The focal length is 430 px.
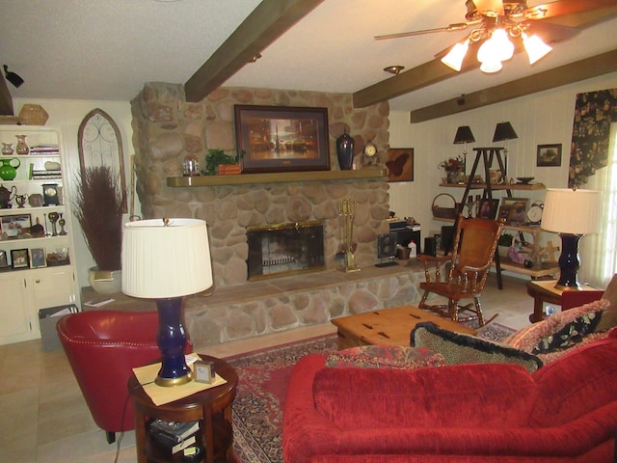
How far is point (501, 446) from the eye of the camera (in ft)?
3.70

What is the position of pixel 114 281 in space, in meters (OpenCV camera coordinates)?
(-1.78, 0.46, 3.91)

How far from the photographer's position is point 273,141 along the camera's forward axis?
427 centimetres

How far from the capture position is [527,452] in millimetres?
1136

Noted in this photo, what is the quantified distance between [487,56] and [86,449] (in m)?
3.05

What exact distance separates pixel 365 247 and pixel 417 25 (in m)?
2.72

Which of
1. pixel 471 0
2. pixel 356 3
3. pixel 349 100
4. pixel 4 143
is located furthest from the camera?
pixel 349 100

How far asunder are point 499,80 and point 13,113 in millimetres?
4749

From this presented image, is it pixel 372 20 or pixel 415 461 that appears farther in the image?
pixel 372 20

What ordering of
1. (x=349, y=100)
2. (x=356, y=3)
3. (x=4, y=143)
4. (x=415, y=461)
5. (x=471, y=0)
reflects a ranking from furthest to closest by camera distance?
(x=349, y=100), (x=4, y=143), (x=356, y=3), (x=471, y=0), (x=415, y=461)

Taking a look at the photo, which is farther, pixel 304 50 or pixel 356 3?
pixel 304 50

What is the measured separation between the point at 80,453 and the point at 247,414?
92 centimetres

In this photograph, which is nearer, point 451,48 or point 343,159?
point 451,48

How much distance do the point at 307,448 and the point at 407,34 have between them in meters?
1.99

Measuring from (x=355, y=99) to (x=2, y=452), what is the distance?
4.10m

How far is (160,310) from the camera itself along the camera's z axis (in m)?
1.86

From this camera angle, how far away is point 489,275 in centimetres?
568

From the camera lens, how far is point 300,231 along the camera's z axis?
14.9 ft

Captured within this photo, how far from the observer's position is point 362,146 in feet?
15.9

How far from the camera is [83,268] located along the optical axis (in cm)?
437

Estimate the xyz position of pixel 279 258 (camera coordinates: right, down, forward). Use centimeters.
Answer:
(-31, 29, 450)

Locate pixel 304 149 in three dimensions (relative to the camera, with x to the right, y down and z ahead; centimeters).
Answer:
(-5, -85, 444)

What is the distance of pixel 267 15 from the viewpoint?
2.12m
